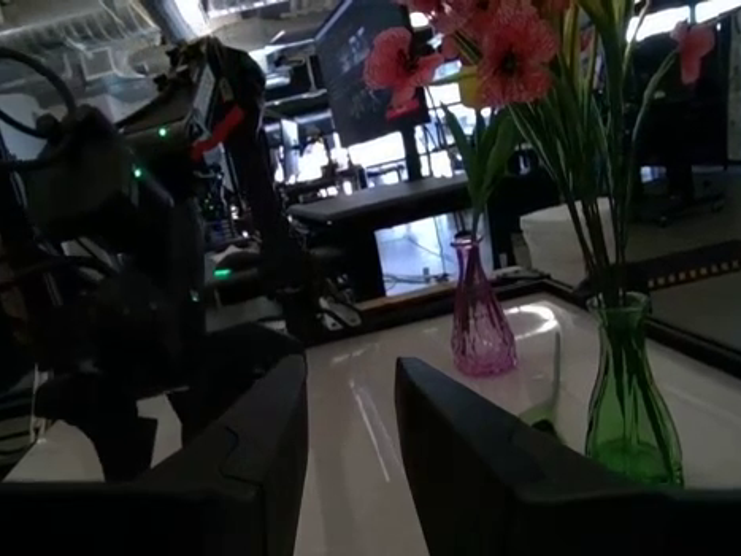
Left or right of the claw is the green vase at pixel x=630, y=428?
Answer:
right
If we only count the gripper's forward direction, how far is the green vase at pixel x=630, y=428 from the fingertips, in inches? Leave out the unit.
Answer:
7
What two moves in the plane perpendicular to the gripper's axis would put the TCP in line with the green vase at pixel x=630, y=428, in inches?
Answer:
right 8, down 6
